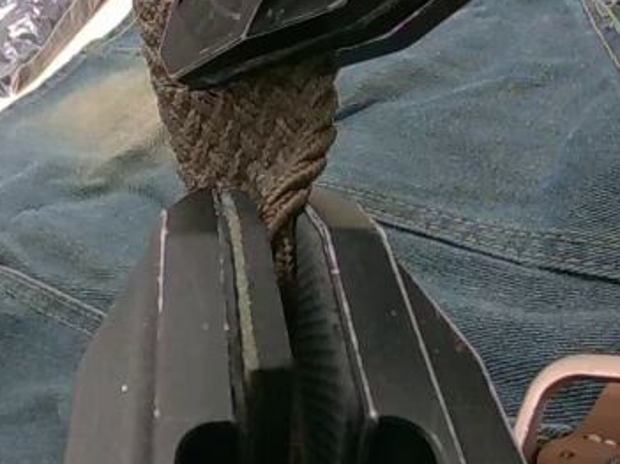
Looking at the spot at <73, 7> and the spot at <578, 330>, the camera sits closer to the spot at <578, 330>.
Straight-line distance, the spot at <211, 348> to the spot at <357, 254>: 2 centimeters.
As for the spot at <500, 55> and the spot at <211, 348>, the farther away is the spot at <500, 55>.
Seen from the camera, the spot at <246, 48> lies at a depth of 9 centimeters.
The spot at <357, 254> lies at roughly 7 centimeters from the camera.
